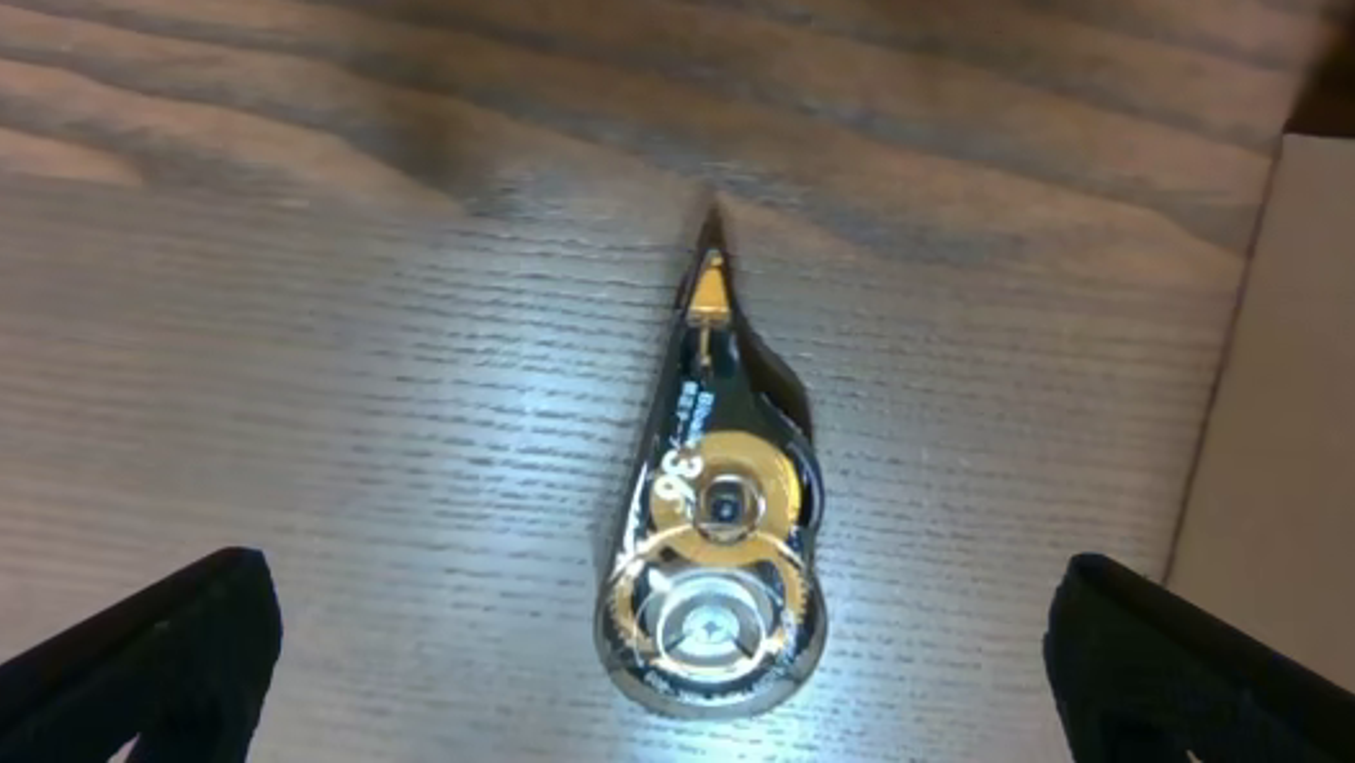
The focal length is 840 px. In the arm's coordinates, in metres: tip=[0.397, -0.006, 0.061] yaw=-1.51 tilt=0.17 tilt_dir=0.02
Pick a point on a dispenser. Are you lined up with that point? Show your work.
Dispenser: pixel (720, 537)
Going straight down, the gripper lands at: (647, 377)
Error right in the image ~ 0.013 m
Error up in the image ~ -0.029 m
Image right, in the arm's axes = (cos(yaw), sin(yaw)) = (cos(-1.51), sin(-1.51)) = (0.061, -0.998)
Image up, in the arm's axes = (-sin(yaw), cos(yaw)) = (0.998, 0.061)
Move = error right * image right + error up * image up = 0.013 * (0.061, -0.998) + (-0.029) * (0.998, 0.061) = (-0.028, -0.015) m
Goal = tip + move = (0.397, -0.006) + (-0.028, -0.015) = (0.369, -0.021) m
Length of the move = sqrt((-0.028)**2 + (-0.015)**2) = 0.032 m
Lined up (within 0.02 m)? 0.032 >= 0.02, so no
